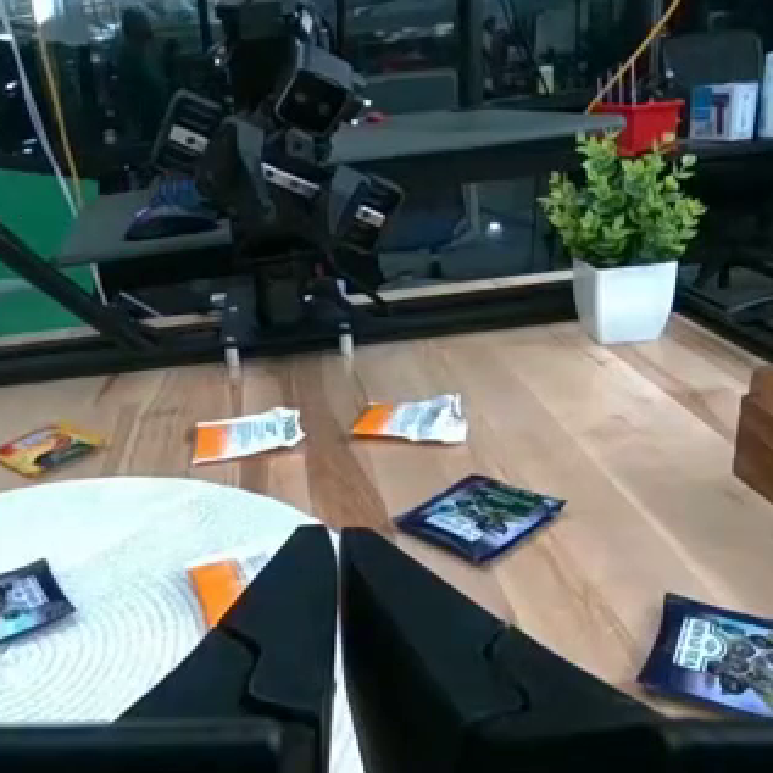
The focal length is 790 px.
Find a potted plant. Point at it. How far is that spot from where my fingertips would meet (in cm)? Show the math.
Where the fingertips would meet: pixel (348, 555), depth ≈ 10.9 cm
Potted plant: pixel (623, 215), depth ≈ 62.4 cm
Ahead = object depth - fingertip depth = 62.4 - 10.9 = 51.5 cm
Right of the fingertips ≈ 26.8 cm
Down from the fingertips ≈ -18.0 cm
Distance = √(ahead² + right² + down²) = √(51.5² + 26.8² + (-18.0)²) = 60.8 cm
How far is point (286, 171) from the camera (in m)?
0.564
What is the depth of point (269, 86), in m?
0.595
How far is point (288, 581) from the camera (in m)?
0.085
